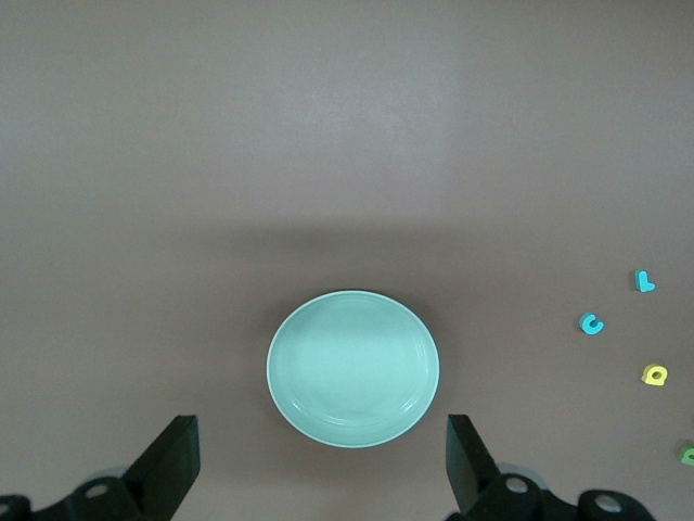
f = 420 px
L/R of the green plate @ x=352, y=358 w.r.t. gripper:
right
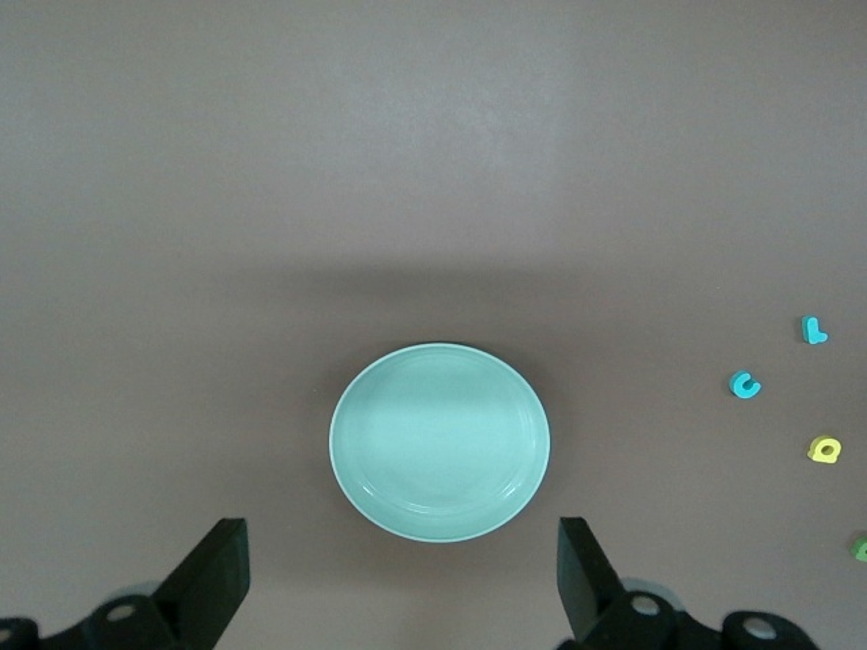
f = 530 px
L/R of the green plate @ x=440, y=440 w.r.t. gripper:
right
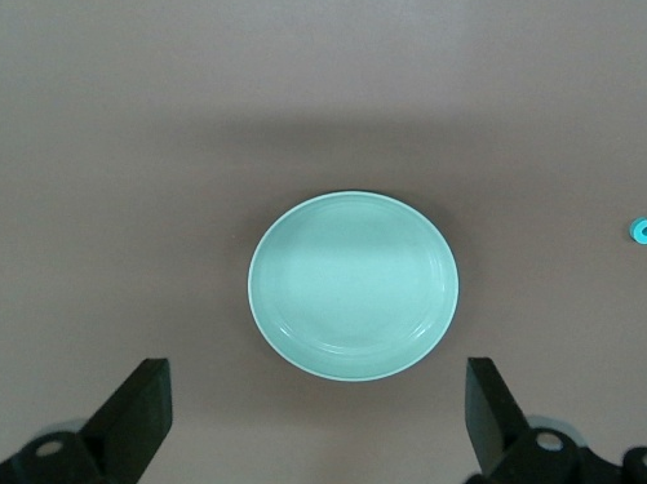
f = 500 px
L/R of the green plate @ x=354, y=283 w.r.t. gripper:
right
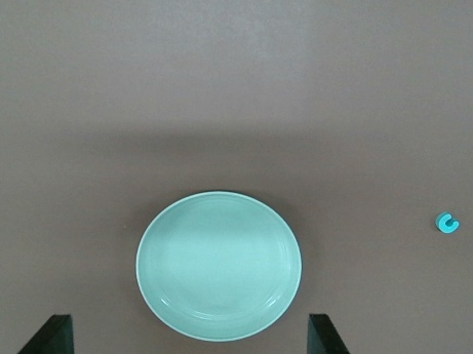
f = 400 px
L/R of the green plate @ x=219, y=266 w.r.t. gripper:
right
